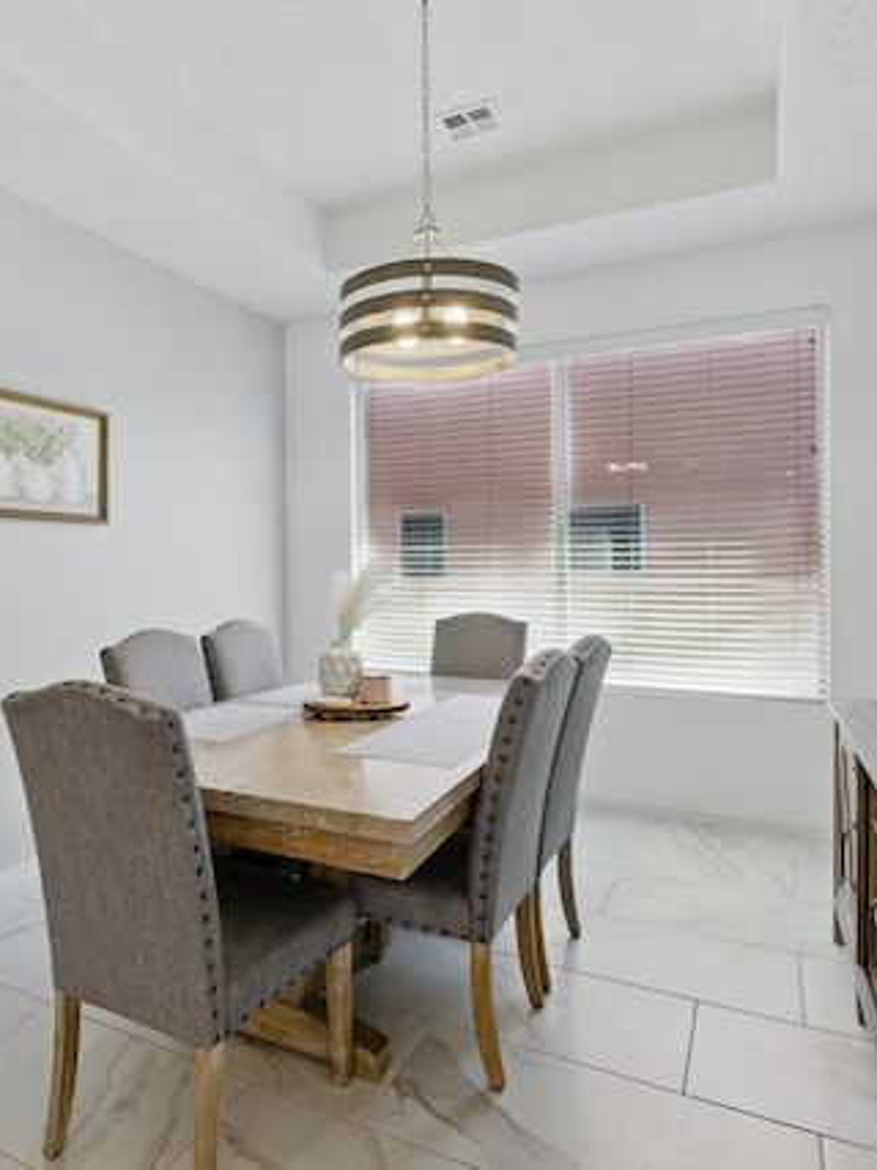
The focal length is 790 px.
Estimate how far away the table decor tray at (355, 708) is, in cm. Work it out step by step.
Edges: (301, 705), (408, 710)
Actual size ≈ 33.6 cm
Size in the image = √((408 − 301)² + (710 − 705)²) = 107 px
Distance = focal length × actual size / size in the image = 790 × 33.6 / 107 = 248.1 cm
